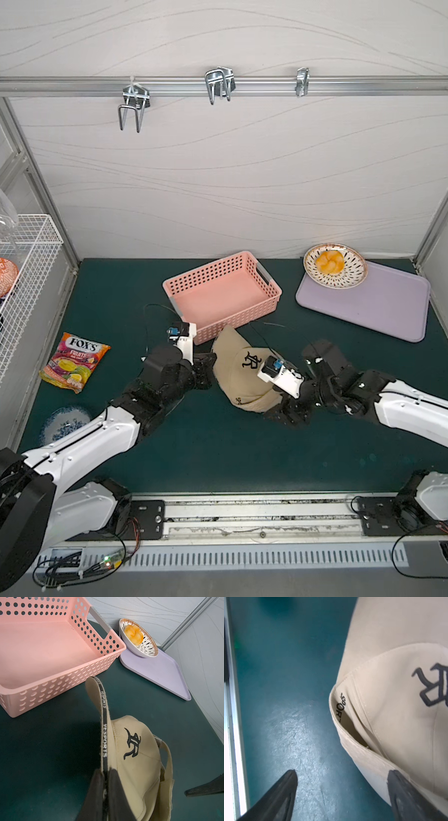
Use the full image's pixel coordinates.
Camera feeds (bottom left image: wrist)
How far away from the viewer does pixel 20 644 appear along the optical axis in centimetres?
24.7

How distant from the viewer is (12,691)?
5.38 inches

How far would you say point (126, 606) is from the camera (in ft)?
1.573

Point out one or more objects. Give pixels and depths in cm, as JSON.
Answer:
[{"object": "baseball cap", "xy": [137, 771], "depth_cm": 18.9}, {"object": "black tape", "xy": [105, 744], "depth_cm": 8.5}, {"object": "black embroidered monogram", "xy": [132, 744], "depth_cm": 19.0}]

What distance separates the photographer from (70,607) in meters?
0.327

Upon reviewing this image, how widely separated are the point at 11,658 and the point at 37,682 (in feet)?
0.413

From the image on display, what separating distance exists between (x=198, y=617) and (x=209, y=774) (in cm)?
68.2

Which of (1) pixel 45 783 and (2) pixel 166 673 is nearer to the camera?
(1) pixel 45 783

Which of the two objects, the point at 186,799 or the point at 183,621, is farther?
the point at 183,621

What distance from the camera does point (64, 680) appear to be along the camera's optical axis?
0.205 metres

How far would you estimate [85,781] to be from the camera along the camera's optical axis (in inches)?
8.10

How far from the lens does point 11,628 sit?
0.826 feet

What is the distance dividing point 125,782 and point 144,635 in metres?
0.582

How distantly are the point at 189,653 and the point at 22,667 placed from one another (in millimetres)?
768

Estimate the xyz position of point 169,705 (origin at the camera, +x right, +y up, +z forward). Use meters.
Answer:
(0.205, 0.013, 0.464)

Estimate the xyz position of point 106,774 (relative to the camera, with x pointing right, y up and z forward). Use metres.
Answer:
(-0.004, -0.040, 0.083)

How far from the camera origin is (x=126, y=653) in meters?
0.461

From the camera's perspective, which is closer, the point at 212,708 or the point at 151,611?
the point at 151,611
